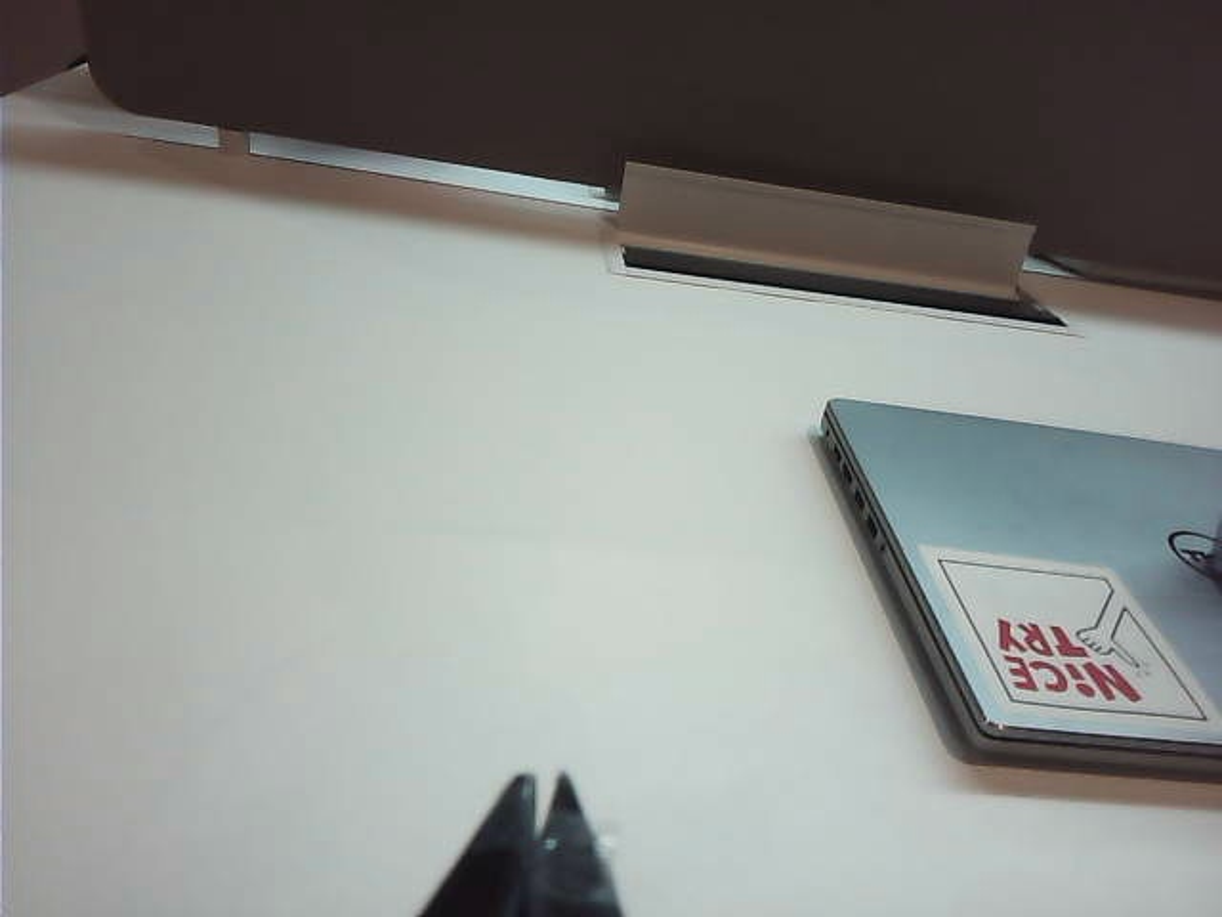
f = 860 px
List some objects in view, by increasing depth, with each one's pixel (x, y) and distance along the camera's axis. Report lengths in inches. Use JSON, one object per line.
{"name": "blue-gray laptop", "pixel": [1060, 591], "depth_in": 14.2}
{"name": "dark desk divider panel", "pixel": [1096, 125], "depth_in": 28.6}

